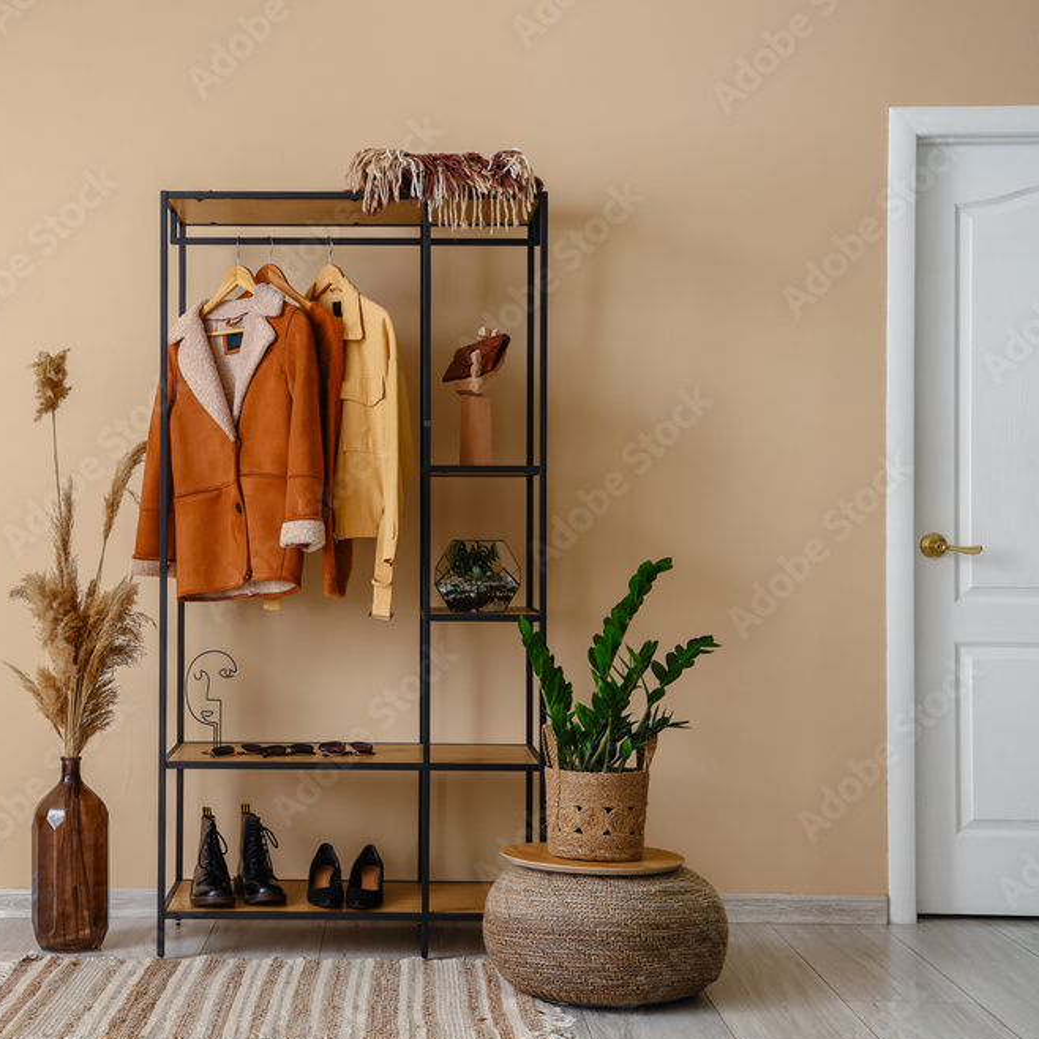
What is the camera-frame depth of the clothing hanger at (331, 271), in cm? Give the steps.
Edge pixels: (327, 239), (352, 291)
Physical size across the view ≈ 13.5 cm
Size in the image = √((352 - 327)² + (291 - 239)²) = 58 px
Focal length ≈ 1200 px
Distance from the camera = focal length · physical size / size in the image = 1200 · 13.5 / 58 = 279.3 cm
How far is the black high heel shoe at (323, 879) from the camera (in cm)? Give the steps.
Edge pixels: (326, 842), (326, 908)
Physical size across the view ≈ 15.3 cm
Size in the image = 908 - 842 = 66 px
Distance from the camera = focal length · physical size / size in the image = 1200 · 15.3 / 66 = 278.2 cm
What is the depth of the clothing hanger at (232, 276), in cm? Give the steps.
Edge pixels: (238, 244), (201, 315)
Physical size across the view ≈ 18.7 cm
Size in the image = √((238 - 201)² + (315 - 244)²) = 80 px
Distance from the camera = focal length · physical size / size in the image = 1200 · 18.7 / 80 = 280.5 cm
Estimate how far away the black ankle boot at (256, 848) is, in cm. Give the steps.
Edge pixels: (247, 803), (262, 906)
Physical size across the view ≈ 24.3 cm
Size in the image = √((262 - 247)² + (906 - 803)²) = 104 px
Distance from the camera = focal length · physical size / size in the image = 1200 · 24.3 / 104 = 280.4 cm
